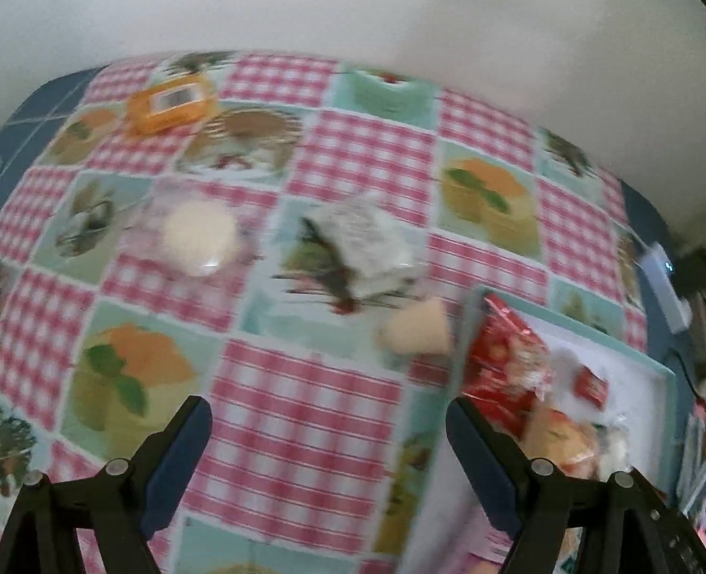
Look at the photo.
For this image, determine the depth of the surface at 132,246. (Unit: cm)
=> approximately 22.3 cm
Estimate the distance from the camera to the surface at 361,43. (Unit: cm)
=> approximately 33.1 cm
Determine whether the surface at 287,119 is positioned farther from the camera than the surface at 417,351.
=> yes
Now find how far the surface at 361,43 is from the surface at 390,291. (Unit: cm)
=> approximately 32.9 cm
